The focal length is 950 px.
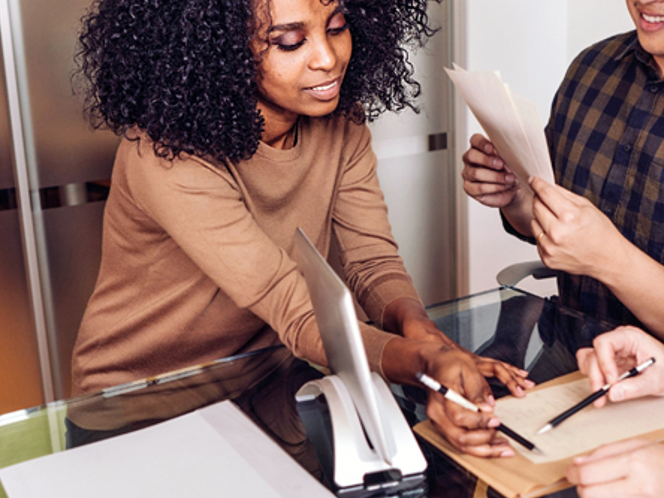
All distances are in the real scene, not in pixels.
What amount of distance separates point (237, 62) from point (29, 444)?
626mm

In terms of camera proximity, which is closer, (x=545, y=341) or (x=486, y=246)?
(x=545, y=341)

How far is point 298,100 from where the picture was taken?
1530mm

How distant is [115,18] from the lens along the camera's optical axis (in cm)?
157

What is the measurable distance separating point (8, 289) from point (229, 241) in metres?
1.26

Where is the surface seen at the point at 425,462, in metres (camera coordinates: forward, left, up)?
(1.08, -0.11, -0.24)

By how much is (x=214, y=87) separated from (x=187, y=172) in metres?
0.14

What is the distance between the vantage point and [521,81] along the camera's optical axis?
118 inches

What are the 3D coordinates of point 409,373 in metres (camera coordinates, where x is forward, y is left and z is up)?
(1.25, -0.10, -0.16)

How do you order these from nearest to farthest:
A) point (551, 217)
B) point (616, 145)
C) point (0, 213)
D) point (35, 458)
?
point (35, 458) → point (551, 217) → point (616, 145) → point (0, 213)

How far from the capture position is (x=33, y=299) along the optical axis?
2554mm

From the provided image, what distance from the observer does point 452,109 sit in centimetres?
304

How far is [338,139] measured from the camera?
172cm

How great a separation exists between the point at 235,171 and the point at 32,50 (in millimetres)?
1072

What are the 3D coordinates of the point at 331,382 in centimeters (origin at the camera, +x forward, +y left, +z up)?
(129, 0, -18)

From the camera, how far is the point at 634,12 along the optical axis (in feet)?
5.39

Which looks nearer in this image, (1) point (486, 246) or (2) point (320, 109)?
(2) point (320, 109)

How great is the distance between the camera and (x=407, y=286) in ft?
5.39

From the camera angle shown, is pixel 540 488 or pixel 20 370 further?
pixel 20 370

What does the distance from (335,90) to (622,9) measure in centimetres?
157

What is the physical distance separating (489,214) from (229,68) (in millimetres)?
1727

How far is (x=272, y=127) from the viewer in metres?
1.62

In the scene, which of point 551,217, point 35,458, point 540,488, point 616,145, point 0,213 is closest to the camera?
point 540,488
